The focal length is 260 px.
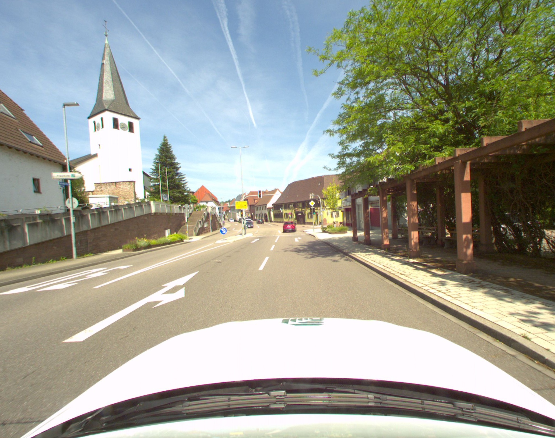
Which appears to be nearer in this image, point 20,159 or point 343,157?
point 343,157

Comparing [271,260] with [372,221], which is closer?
[271,260]

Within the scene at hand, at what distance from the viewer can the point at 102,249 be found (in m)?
19.1

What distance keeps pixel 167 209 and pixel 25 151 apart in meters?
17.7

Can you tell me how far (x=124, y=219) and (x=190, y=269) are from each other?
16753mm

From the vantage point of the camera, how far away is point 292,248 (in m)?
14.7

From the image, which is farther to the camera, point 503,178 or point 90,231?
point 90,231

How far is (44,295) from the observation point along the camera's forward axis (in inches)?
256

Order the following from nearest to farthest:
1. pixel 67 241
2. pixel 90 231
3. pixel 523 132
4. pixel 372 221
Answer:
pixel 523 132
pixel 67 241
pixel 90 231
pixel 372 221

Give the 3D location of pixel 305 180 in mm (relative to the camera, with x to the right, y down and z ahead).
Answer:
(8221, -10724, 72541)

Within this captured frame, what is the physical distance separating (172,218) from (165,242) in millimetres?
16435

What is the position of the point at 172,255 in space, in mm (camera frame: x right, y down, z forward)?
(-5581, 1928, 14605)

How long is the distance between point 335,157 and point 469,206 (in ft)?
17.3

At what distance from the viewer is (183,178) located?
56330 millimetres

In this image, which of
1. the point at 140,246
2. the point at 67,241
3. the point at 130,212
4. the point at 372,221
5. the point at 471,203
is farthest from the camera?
the point at 372,221

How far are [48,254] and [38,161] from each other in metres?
10.6

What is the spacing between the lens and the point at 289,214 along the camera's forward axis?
6388cm

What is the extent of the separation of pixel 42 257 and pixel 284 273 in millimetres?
12807

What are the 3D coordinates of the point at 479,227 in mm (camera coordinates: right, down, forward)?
(7347, 308, 8852)

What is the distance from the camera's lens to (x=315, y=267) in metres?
8.46

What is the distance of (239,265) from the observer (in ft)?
30.7

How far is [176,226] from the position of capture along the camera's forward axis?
41.4 m

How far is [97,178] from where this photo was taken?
52.5 metres
